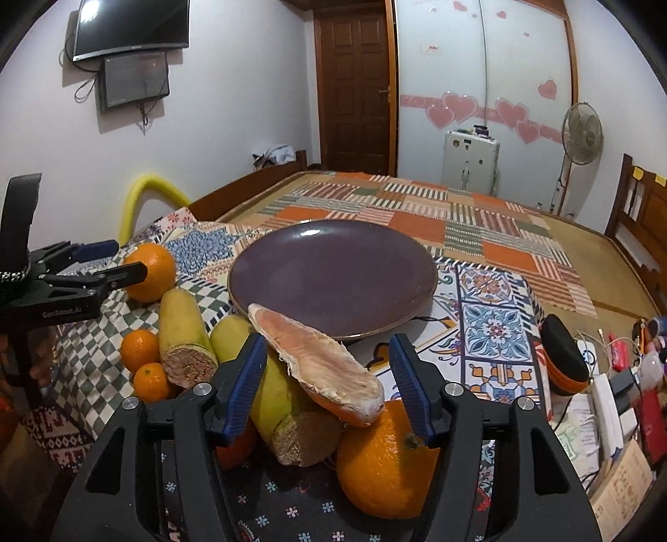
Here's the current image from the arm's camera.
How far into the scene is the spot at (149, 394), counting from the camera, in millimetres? 128 millimetres
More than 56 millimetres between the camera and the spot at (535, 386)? Yep
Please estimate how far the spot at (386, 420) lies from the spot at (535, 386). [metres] 0.140 metres
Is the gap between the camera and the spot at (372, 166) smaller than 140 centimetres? Nope
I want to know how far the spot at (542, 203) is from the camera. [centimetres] 147.2 centimetres
